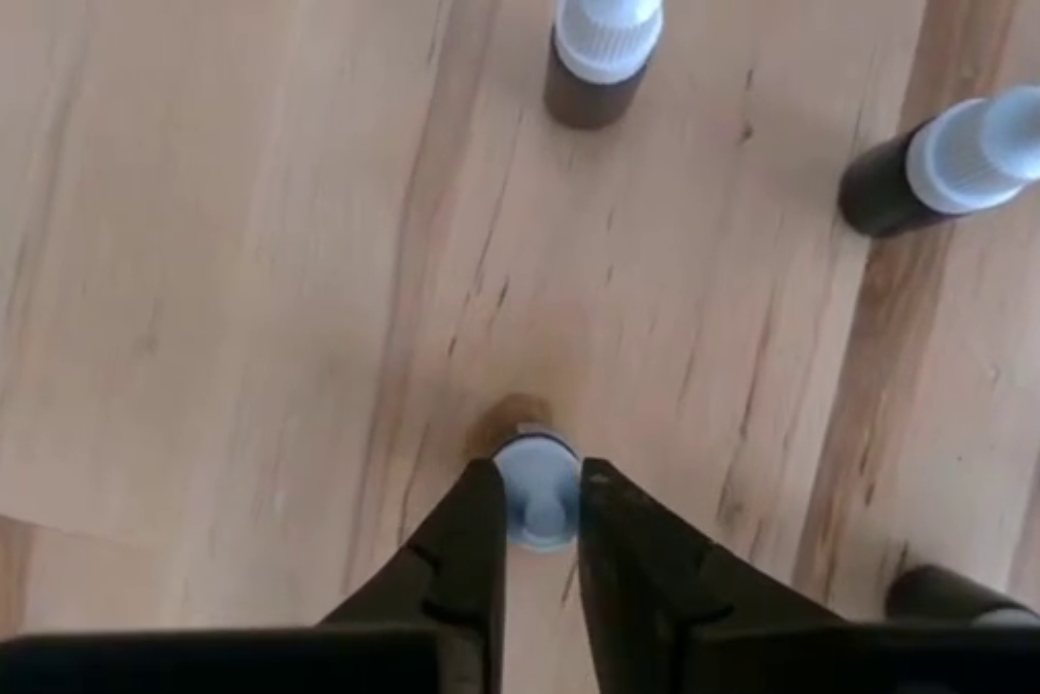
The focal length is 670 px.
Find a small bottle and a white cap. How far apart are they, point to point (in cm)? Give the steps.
Small bottle: pixel (952, 167), depth ≈ 10.8 cm
White cap: pixel (618, 42), depth ≈ 10.9 cm
Gap across the image ≈ 5.8 cm
Depth gap = 10.9 - 10.8 = 0.1 cm
Total distance = √(gap across the image² + depth gap²) = √(5.8² + 0.1²) = 5.8 cm
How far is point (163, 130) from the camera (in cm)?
14.8
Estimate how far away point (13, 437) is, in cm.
15.6
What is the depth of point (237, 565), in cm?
15.4
